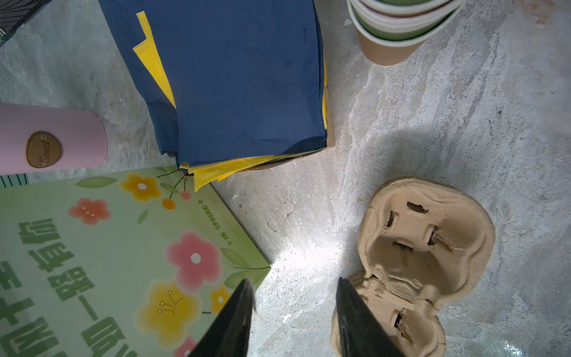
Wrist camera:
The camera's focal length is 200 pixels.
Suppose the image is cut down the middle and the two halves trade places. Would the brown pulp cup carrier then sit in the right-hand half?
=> no
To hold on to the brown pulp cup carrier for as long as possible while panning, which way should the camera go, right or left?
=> right
